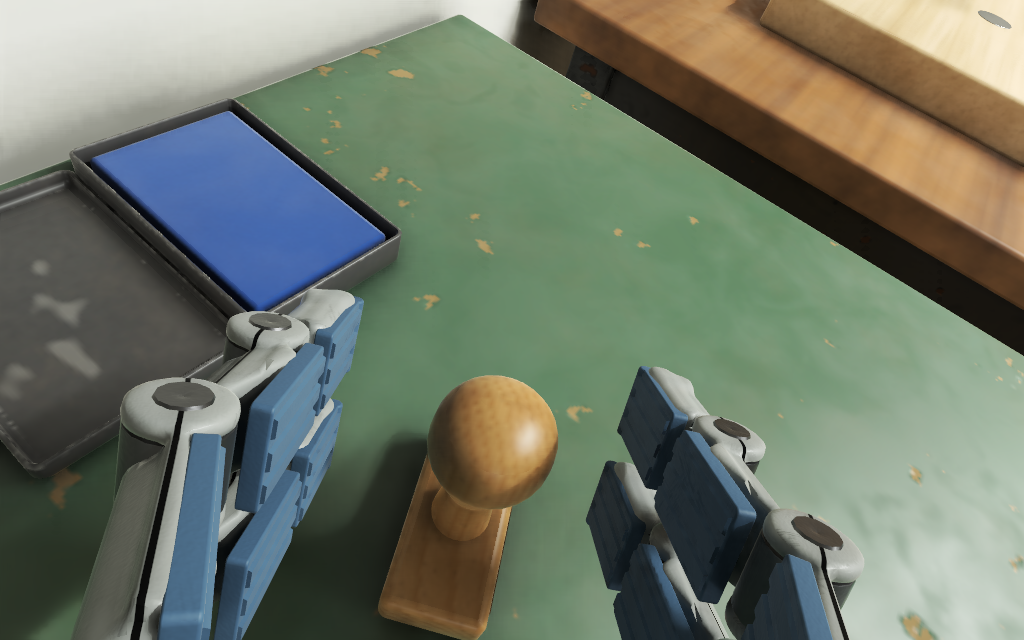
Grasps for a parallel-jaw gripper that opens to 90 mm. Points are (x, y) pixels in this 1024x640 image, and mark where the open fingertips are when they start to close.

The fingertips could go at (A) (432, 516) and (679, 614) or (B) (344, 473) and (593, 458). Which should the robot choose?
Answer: B

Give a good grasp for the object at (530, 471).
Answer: [[385, 431], [570, 517]]

